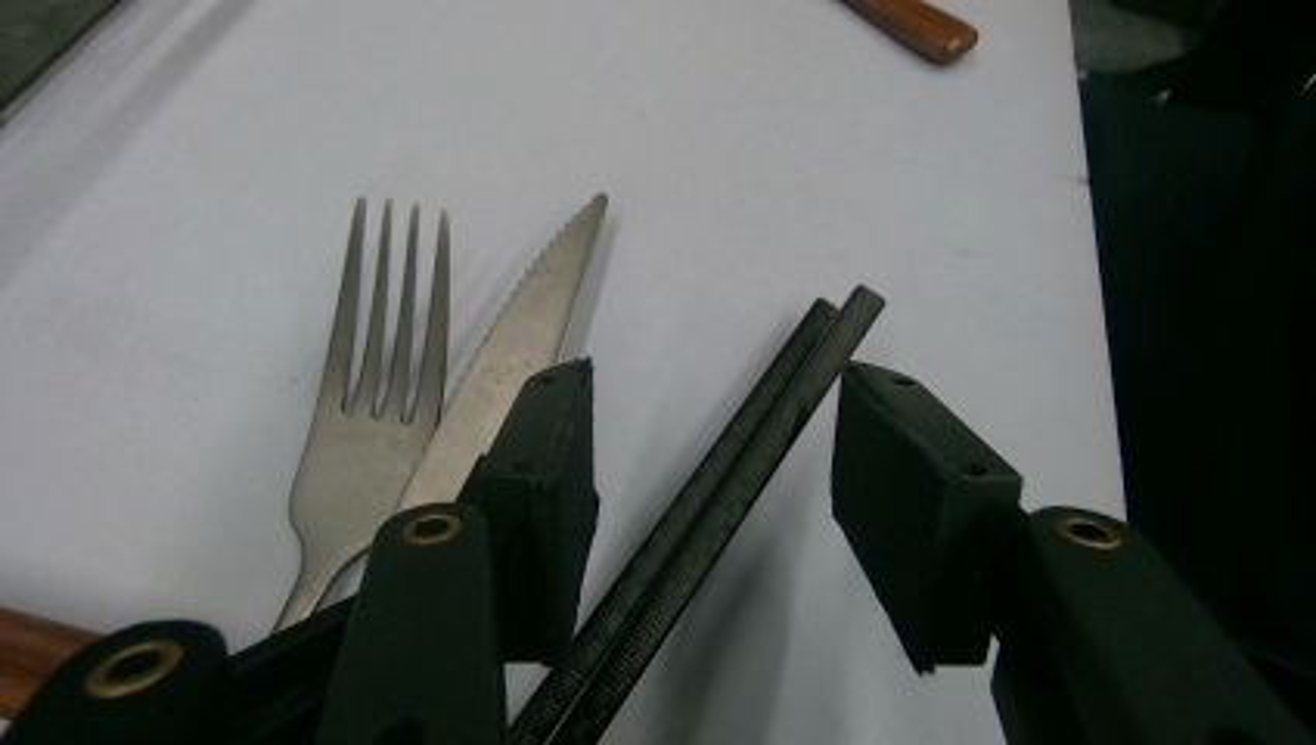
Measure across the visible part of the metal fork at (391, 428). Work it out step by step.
Physical span ≈ 2.2 cm
Opposite edges: (318, 412), (431, 437)
Span in the image = √((431 − 318)² + (437 − 412)²) = 116 px
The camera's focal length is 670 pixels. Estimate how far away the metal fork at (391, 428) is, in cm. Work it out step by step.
Depth = focal length × physical span ÷ span in the image = 670 × 2.2 ÷ 116 = 12.7 cm
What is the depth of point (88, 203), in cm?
14.9
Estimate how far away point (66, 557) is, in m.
0.11
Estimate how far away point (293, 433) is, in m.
0.13
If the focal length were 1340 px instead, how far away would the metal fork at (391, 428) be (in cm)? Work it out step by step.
Depth = focal length × physical span ÷ span in the image = 1340 × 2.2 ÷ 116 = 25.4 cm
